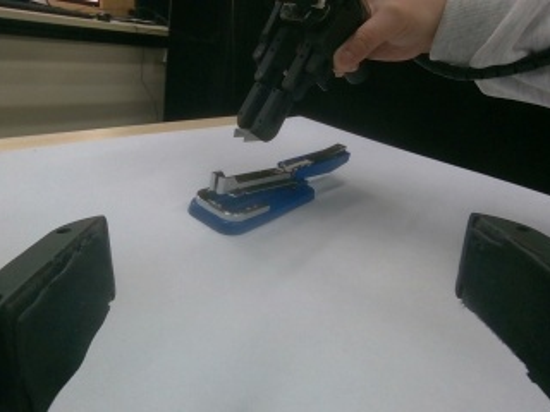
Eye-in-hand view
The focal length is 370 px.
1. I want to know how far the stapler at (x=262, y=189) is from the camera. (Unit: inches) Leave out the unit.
12.9
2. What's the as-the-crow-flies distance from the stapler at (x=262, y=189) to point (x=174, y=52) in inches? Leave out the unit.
48.5
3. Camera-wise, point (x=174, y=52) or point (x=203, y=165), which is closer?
point (x=203, y=165)
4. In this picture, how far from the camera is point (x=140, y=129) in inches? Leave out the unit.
19.5
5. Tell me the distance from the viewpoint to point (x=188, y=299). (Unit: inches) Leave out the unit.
8.4
